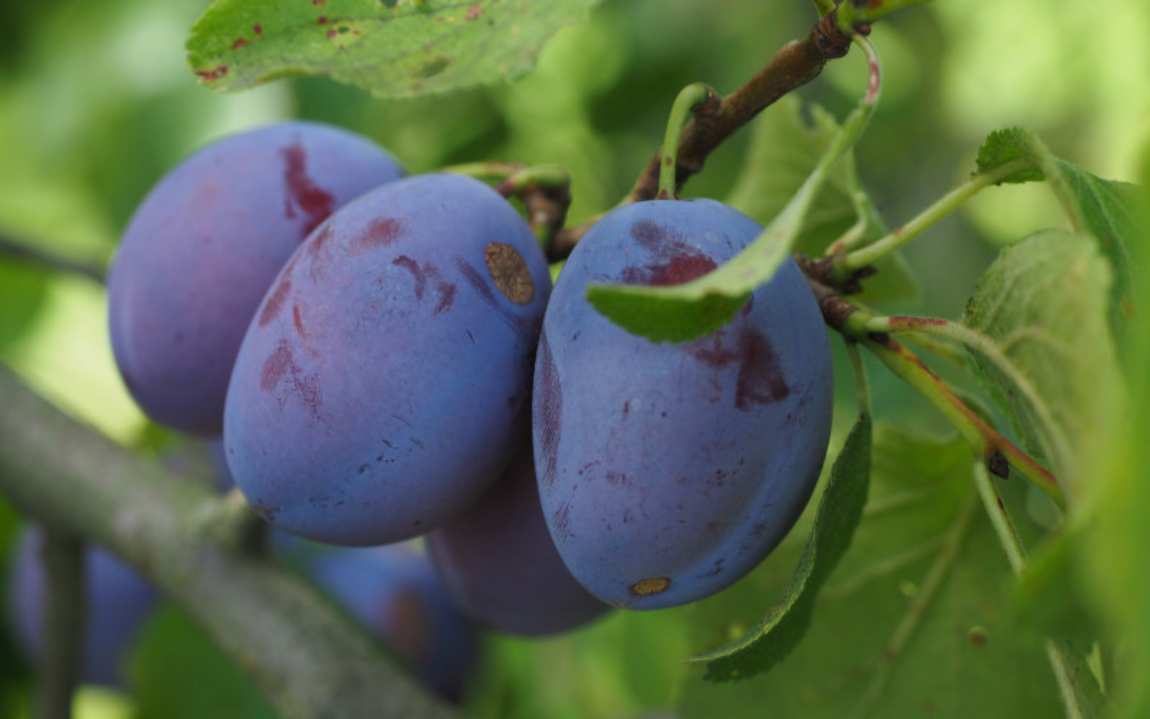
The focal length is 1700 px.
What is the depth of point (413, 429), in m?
0.218
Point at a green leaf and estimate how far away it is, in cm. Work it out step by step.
Pixel: (730, 276)
Edge pixels: (636, 334), (874, 98)
Apparent size = sqrt((874 - 636)**2 + (334 - 98)**2) = 335 px
True size ~ 3.6 cm
Distance = focal length * true size / apparent size = 1700 * 3.6 / 335 = 18.3 cm
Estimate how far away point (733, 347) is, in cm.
20.2
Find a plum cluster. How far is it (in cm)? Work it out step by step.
Pixel: (472, 376)
Edge pixels: (115, 260), (811, 491)
Apparent size = sqrt((811 - 115)**2 + (491 - 260)**2) = 733 px
True size ~ 9.4 cm
Distance = focal length * true size / apparent size = 1700 * 9.4 / 733 = 21.8 cm
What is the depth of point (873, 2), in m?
0.209
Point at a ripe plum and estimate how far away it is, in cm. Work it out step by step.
Pixel: (674, 413)
Edge pixels: (660, 606), (692, 200)
Apparent size = sqrt((692 - 660)**2 + (606 - 200)**2) = 407 px
True size ~ 4.9 cm
Distance = focal length * true size / apparent size = 1700 * 4.9 / 407 = 20.5 cm
